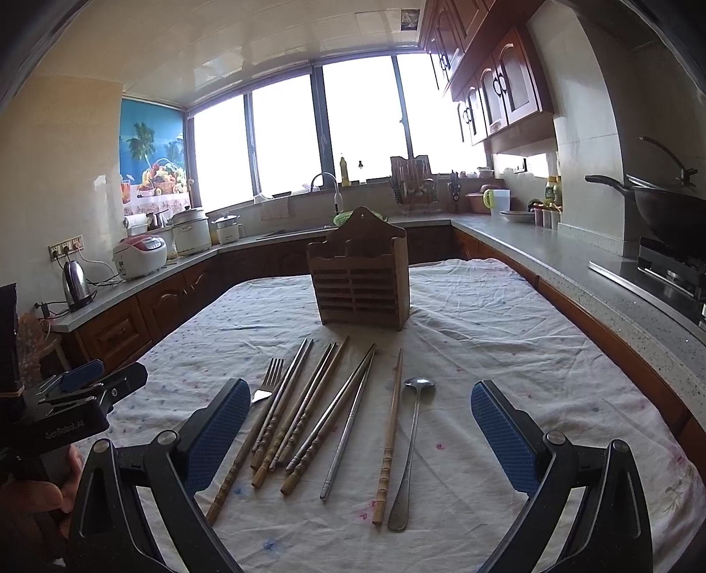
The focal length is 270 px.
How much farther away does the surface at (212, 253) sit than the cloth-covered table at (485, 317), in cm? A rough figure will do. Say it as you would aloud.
One hundred four centimetres

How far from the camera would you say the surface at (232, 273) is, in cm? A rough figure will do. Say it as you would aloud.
One hundred fifty-four centimetres

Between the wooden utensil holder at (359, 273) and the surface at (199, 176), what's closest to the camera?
The wooden utensil holder at (359, 273)

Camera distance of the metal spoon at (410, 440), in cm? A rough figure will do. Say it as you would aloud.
Twenty centimetres

